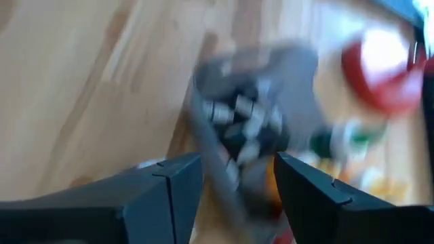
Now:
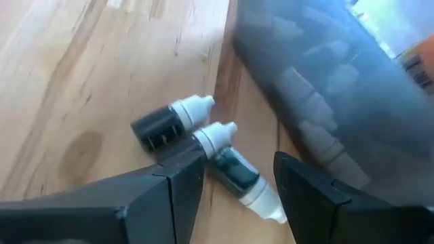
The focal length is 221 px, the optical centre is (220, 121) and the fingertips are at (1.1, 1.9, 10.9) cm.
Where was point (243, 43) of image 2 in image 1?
[192, 119]
